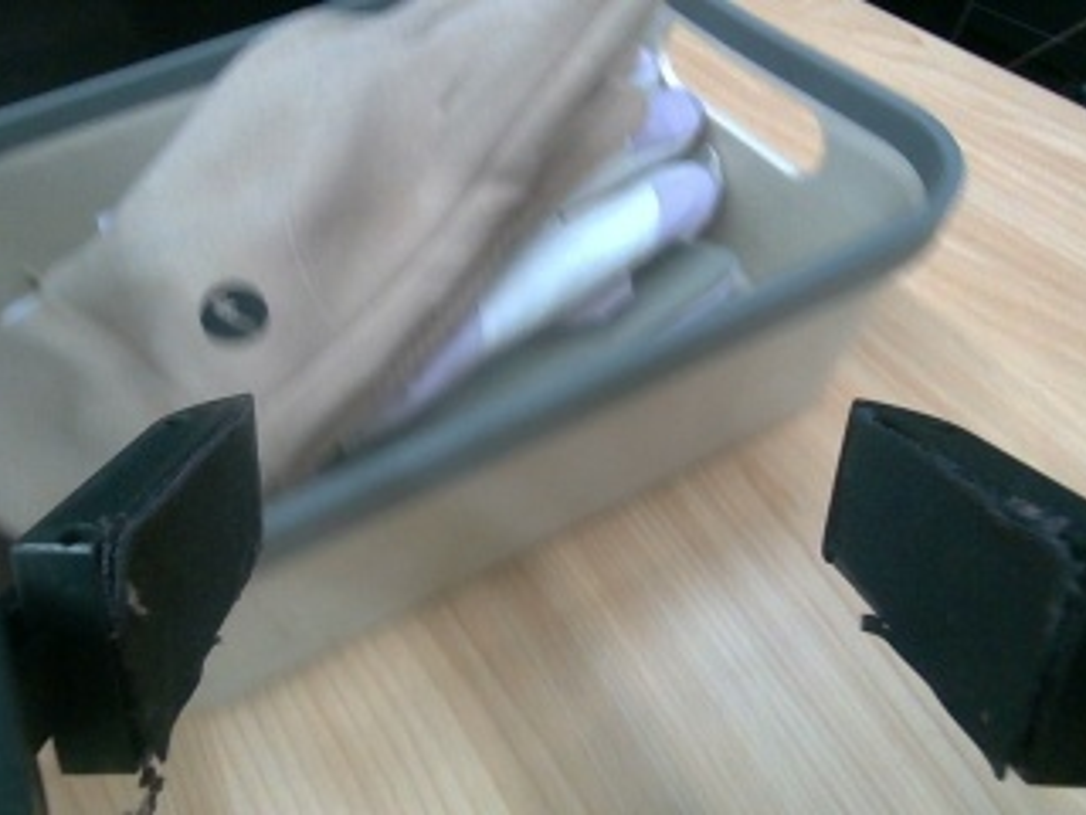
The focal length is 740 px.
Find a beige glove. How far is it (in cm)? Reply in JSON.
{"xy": [398, 130], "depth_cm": 19.5}
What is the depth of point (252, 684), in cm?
20.0
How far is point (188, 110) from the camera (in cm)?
26.2
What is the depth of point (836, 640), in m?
0.20
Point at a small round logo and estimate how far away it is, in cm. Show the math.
Pixel: (235, 307)
Edges: (201, 310), (266, 310)
Span in the image = 266 − 201 = 65 px
True span ≈ 1.7 cm
Depth = focal length × true span / span in the image = 740 × 1.7 / 65 = 19.4 cm
